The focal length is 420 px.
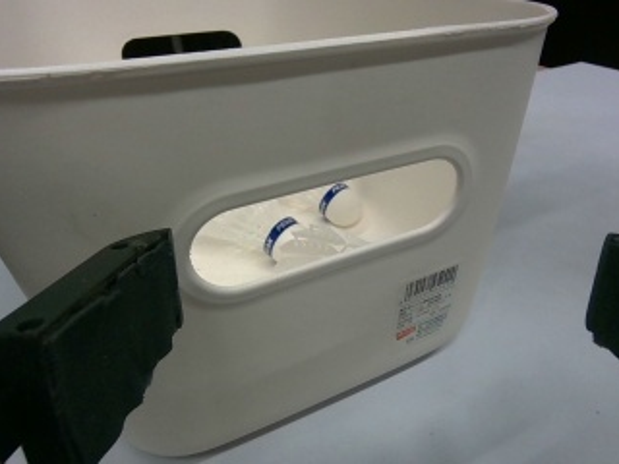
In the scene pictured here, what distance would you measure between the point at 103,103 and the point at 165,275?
3.8 cm

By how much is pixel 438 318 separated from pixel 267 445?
0.295ft

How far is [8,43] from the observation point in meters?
0.222

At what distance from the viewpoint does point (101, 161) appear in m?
0.095

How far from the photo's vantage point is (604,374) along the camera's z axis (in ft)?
0.605

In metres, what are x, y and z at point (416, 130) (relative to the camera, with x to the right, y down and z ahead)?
(0.032, -0.030, 0.124)

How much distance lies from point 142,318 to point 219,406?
95 mm

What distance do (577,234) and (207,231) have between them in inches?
9.91

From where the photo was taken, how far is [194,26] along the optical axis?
0.310 metres

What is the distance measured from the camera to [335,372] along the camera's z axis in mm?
173

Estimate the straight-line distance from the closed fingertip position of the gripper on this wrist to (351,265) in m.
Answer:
0.031

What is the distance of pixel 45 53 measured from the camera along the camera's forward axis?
0.880 feet

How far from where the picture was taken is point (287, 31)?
0.324 m

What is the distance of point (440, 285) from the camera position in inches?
6.73

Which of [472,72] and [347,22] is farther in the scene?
[347,22]

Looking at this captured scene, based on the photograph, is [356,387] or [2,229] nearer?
[2,229]

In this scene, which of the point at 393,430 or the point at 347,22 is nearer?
the point at 393,430

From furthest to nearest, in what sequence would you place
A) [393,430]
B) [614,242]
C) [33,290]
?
[393,430] → [33,290] → [614,242]

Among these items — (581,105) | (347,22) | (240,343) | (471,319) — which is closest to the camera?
(240,343)

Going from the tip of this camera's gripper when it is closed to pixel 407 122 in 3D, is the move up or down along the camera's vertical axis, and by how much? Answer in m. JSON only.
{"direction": "up", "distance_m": 0.039}

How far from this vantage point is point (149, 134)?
95 mm

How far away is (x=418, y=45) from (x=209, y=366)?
4.58 inches

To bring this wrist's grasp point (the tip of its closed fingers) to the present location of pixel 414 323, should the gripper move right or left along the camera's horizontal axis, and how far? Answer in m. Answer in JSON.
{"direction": "right", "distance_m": 0.027}

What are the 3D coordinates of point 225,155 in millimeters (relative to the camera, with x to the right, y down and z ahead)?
(-20, -19, 104)

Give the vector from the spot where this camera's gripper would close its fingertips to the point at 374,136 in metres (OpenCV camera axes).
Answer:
(-0.001, -0.035, 0.006)

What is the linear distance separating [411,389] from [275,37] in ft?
0.899

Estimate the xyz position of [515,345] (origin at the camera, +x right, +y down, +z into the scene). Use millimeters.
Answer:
(104, 57, 202)
